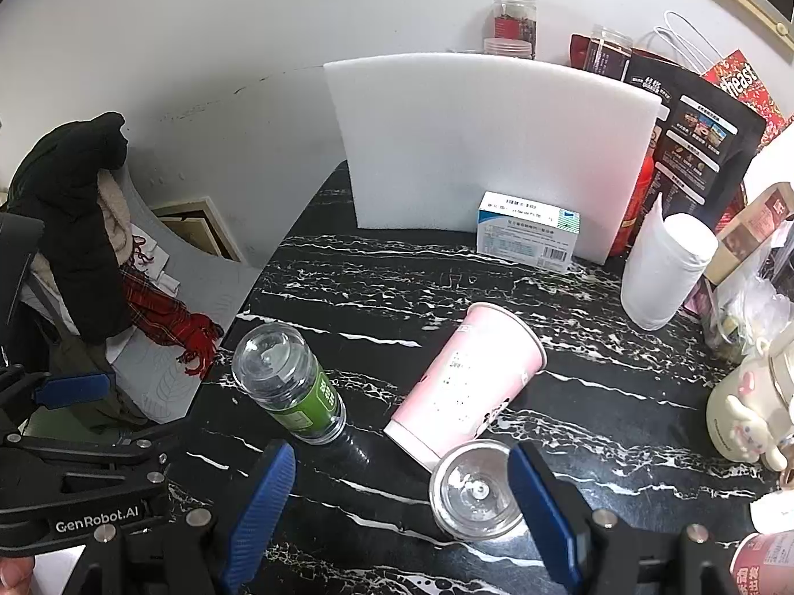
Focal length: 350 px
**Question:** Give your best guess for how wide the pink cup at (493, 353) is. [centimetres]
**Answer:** Somewhere near 7.0 centimetres.

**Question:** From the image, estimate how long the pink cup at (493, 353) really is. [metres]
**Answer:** Around 0.143 metres, longest side.

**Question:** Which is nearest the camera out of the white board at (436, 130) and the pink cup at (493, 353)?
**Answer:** I'd say the pink cup.

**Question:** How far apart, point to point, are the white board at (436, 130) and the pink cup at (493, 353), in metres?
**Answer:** Around 0.268 metres.

